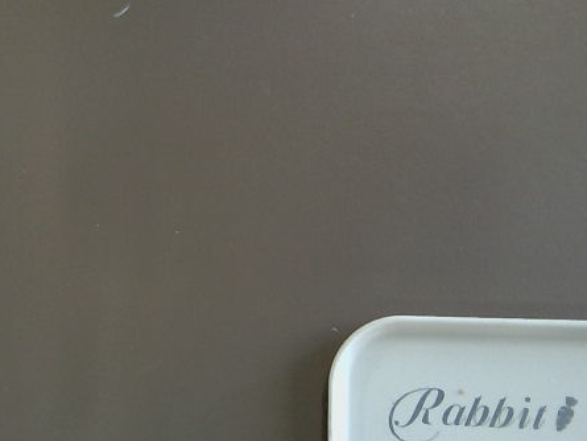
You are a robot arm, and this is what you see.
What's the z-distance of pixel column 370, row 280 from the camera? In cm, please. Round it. 31
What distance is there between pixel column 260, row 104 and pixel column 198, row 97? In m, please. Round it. 0.03
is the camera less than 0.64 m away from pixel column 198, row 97 Yes
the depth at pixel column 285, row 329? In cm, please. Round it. 31
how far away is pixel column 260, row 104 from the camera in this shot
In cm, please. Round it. 32
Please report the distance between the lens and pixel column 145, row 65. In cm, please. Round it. 33
